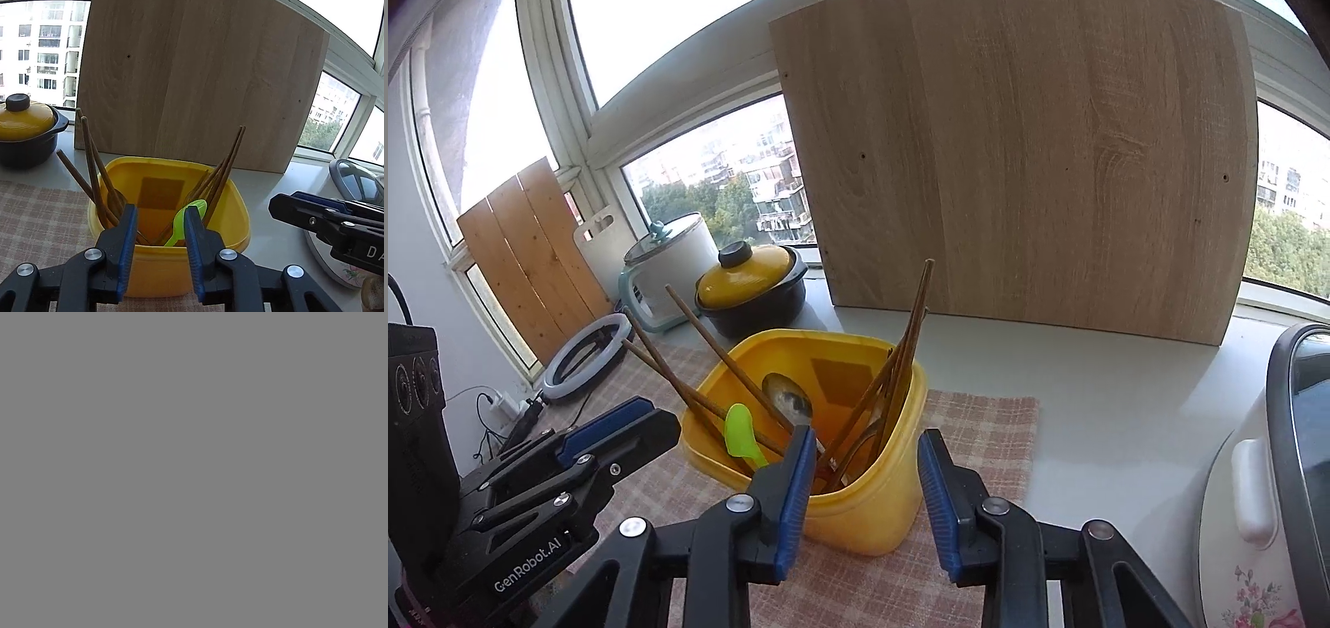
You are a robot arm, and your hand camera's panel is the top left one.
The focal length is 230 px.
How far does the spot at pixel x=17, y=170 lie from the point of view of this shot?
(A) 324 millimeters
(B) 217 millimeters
(A) 324 millimeters
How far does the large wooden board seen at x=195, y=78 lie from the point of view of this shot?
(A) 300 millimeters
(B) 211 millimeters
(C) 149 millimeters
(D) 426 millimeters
(D) 426 millimeters
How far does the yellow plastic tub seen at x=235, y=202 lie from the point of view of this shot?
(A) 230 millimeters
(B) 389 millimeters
(A) 230 millimeters
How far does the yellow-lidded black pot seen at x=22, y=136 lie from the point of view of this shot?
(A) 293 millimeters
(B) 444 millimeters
(A) 293 millimeters
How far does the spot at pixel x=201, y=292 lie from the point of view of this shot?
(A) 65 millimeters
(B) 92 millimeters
(A) 65 millimeters
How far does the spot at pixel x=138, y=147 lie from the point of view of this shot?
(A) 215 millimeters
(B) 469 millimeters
(B) 469 millimeters
